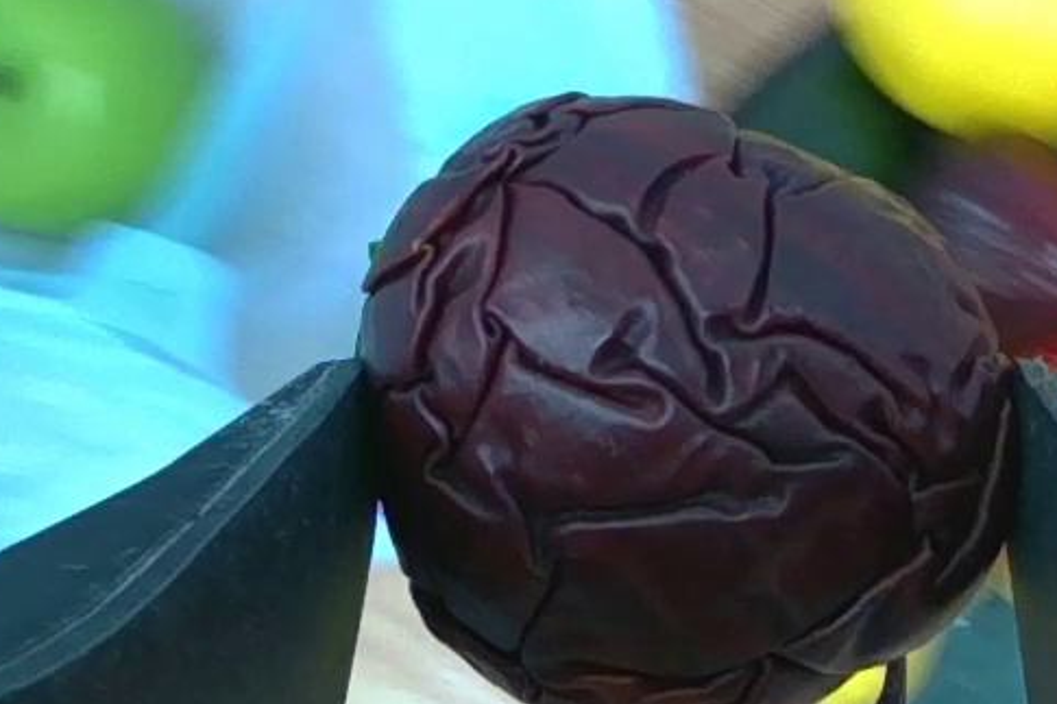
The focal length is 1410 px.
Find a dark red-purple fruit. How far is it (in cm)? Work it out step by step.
Location: (681, 349)
Edges: (392, 224), (991, 565)
Size in pixels = sqrt((991 - 392)**2 + (565 - 224)**2) = 689 px
Actual size ~ 6.6 cm
Distance from the camera = focal length * actual size / size in pixels = 1410 * 6.6 / 689 = 13.5 cm
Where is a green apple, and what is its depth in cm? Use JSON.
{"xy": [40, 81], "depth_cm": 35.7}
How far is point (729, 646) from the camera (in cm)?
12.7
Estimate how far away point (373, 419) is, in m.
0.14
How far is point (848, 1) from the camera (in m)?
0.34
